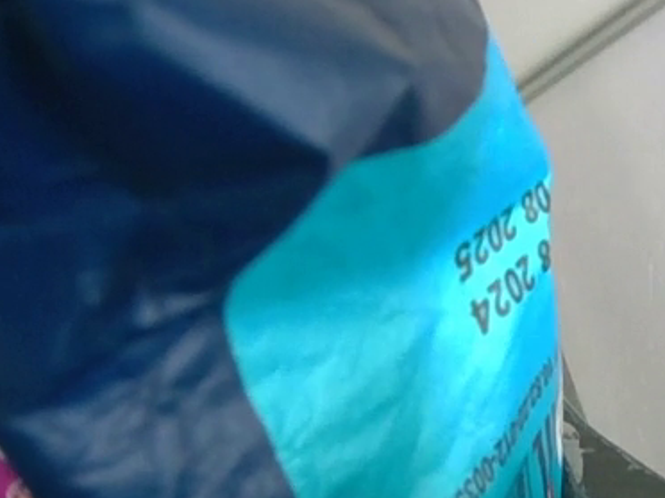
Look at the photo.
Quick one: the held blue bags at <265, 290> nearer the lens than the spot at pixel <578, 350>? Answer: Yes
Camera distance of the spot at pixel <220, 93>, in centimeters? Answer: 6.0
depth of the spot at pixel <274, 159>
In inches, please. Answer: 2.4
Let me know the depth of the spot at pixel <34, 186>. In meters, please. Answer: 0.060
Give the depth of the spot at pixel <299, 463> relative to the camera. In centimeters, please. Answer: 6.0
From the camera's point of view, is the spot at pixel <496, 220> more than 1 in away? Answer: Yes
